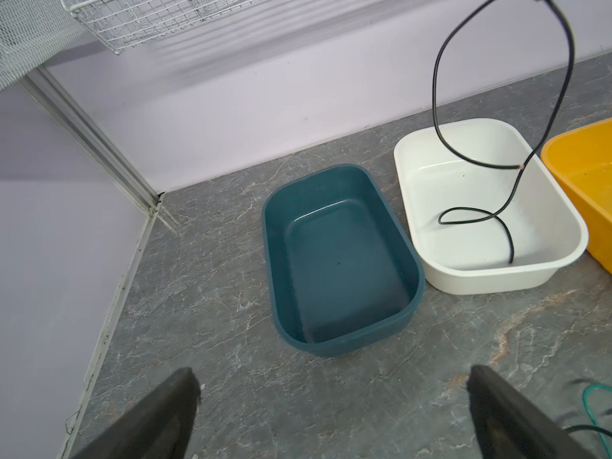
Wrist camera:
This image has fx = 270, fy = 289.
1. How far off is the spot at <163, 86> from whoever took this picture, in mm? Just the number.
528
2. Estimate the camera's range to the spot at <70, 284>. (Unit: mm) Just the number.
464
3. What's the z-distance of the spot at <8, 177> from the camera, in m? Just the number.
0.425
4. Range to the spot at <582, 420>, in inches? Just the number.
8.4
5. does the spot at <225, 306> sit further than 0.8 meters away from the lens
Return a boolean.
False
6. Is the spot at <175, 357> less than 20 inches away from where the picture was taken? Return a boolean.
True
